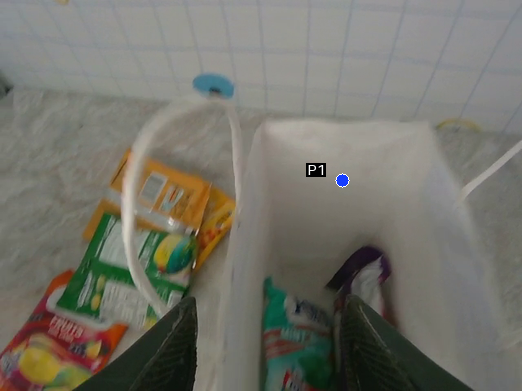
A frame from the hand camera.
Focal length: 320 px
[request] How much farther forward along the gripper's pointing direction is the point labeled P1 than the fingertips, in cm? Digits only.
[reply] 18.4
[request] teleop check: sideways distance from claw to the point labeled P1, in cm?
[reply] 6.3 right
